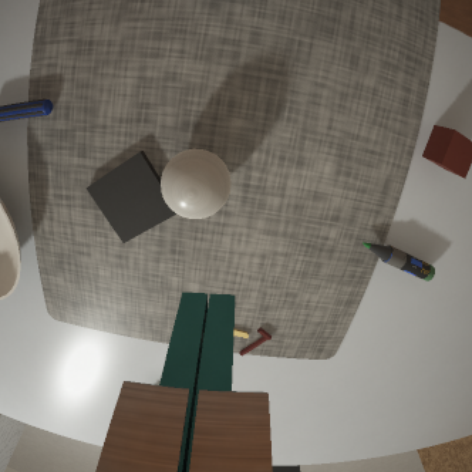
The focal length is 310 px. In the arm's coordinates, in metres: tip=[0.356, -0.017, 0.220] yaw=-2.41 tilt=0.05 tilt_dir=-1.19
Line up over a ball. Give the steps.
Ball: pixel (195, 184)
Where the gripper would land: (221, 211)
Offset right in the image ≈ -0.015 m
Offset up in the image ≈ 0.036 m
Image right, in the arm's axes = (cos(yaw), sin(yaw)) = (cos(-2.41), sin(-2.41)) = (-0.744, -0.668)
Image up, in the arm's axes = (-sin(yaw), cos(yaw)) = (0.668, -0.744)
Move = offset right * image right + offset up * image up = -0.015 * (-0.744, -0.668) + 0.036 * (0.668, -0.744) = (0.035, -0.017) m
Target = tip + move = (0.356, -0.017) + (0.035, -0.017) = (0.391, -0.034) m
Distance to move = sqrt(0.035^2 + (-0.017)^2) = 0.039 m
Lined up to begin with (within 0.02 m)? 0.039 >= 0.02, so no
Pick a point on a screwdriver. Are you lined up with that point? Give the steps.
Screwdriver: pixel (16, 111)
Where the gripper would land: (221, 211)
Offset right in the image ≈ -0.174 m
Offset up in the image ≈ 0.090 m
Image right, in the arm's axes = (cos(yaw), sin(yaw)) = (cos(-2.41), sin(-2.41)) = (-0.744, -0.668)
Image up, in the arm's axes = (-sin(yaw), cos(yaw)) = (0.668, -0.744)
Move = offset right * image right + offset up * image up = -0.174 * (-0.744, -0.668) + 0.090 * (0.668, -0.744) = (0.190, 0.049) m
Target = tip + move = (0.356, -0.017) + (0.190, 0.049) = (0.546, 0.032) m
Distance to move = sqrt(0.190^2 + 0.049^2) = 0.196 m
Lined up (within 0.02 m)? 0.196 >= 0.02, so no
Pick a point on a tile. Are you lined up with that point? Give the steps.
Tile: pixel (131, 198)
Where the gripper would land: (221, 211)
Offset right in the image ≈ -0.072 m
Offset up in the image ≈ 0.012 m
Image right, in the arm's axes = (cos(yaw), sin(yaw)) = (cos(-2.41), sin(-2.41)) = (-0.744, -0.668)
Image up, in the arm's axes = (-sin(yaw), cos(yaw)) = (0.668, -0.744)
Move = offset right * image right + offset up * image up = -0.072 * (-0.744, -0.668) + 0.012 * (0.668, -0.744) = (0.062, 0.039) m
Target = tip + move = (0.356, -0.017) + (0.062, 0.039) = (0.418, 0.022) m
Distance to move = sqrt(0.062^2 + 0.039^2) = 0.073 m
Lined up (within 0.02 m)? 0.073 >= 0.02, so no
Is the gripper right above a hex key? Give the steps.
Hex key: pixel (258, 341)
Where the gripper would land: (221, 211)
Offset right in the image ≈ 0.042 m
Offset up in the image ≈ -0.139 m
Image right, in the arm's axes = (cos(yaw), sin(yaw)) = (cos(-2.41), sin(-2.41)) = (-0.744, -0.668)
Image up, in the arm's axes = (-sin(yaw), cos(yaw)) = (0.668, -0.744)
Move = offset right * image right + offset up * image up = 0.042 * (-0.744, -0.668) + (-0.139) * (0.668, -0.744) = (-0.124, 0.075) m
Target = tip + move = (0.356, -0.017) + (-0.124, 0.075) = (0.232, 0.058) m
Distance to move = sqrt((-0.124)^2 + 0.075^2) = 0.145 m
Lined up (within 0.02 m)? 0.145 >= 0.02, so no
